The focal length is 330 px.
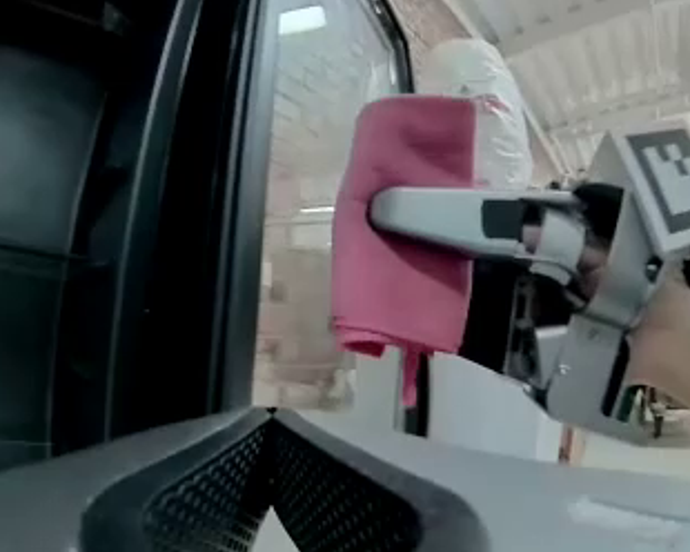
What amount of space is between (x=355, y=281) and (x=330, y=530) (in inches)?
4.87

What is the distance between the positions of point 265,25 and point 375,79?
1.055 ft

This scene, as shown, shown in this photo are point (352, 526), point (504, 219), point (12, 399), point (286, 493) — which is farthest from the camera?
point (12, 399)

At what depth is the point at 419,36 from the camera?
4.358 feet

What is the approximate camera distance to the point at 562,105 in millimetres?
3333

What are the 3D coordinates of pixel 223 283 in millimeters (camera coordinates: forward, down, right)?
(112, 3, -42)

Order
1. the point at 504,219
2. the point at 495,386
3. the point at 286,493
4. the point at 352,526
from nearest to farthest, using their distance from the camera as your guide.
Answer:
the point at 352,526 → the point at 286,493 → the point at 504,219 → the point at 495,386

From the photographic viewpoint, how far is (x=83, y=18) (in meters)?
0.327

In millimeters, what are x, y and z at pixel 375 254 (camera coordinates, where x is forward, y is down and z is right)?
(185, -11, 17)

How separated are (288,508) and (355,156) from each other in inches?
6.97

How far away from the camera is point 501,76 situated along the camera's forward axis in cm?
76.6

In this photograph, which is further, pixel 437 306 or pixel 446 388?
pixel 446 388

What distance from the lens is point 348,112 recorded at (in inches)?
13.51

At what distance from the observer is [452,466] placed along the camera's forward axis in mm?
79

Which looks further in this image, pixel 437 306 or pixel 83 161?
pixel 83 161

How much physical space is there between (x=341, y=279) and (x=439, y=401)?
621mm

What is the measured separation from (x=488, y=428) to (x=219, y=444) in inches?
27.53

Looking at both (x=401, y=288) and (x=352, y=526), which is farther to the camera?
(x=401, y=288)

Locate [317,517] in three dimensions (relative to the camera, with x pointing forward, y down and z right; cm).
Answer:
(8.4, 6.8, -0.5)

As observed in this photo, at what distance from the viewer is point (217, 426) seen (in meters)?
0.092

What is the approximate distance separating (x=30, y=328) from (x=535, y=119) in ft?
15.059

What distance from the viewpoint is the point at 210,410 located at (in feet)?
0.348

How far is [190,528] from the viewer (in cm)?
6.7
